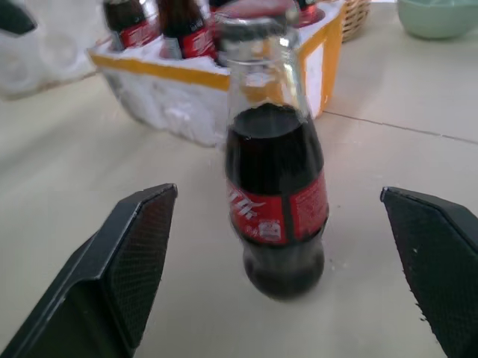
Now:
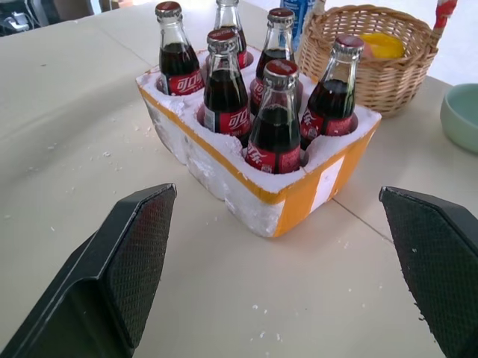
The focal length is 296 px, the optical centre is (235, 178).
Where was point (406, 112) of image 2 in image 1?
[366, 30]
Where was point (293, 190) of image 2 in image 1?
hidden
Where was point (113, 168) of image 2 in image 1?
[88, 155]
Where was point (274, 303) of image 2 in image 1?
hidden
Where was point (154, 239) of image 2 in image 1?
on the gripper
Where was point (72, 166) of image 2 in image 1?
[42, 167]
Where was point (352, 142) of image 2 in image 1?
[325, 25]
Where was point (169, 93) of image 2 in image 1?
[124, 48]
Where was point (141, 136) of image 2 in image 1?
[110, 122]
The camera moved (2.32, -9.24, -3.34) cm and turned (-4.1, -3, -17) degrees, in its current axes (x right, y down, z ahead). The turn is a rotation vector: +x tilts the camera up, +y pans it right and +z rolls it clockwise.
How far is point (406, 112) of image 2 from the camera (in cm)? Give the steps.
Same point in image 1: (366, 30)
Lens distortion: small
With the camera's turn undone = (366, 30) rotated by (4.1, 3, 17) degrees = (434, 49)
Disparity in y = 49 − 112 = -63 px
Pixels from centre = 49 − 178 = -129 px
Depth = (focal length × move down − pixels from centre × move ahead) ÷ disparity = (296 × (-9.24) − (-129) × (-3.34)) ÷ (-63) = (-2735.04 − 430.86) ÷ (-63) = -3165.9 ÷ (-63) = 50.3 cm
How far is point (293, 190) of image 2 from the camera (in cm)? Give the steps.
Same point in image 1: hidden, so can't triangulate
Estimated depth ≈ 26.5 cm
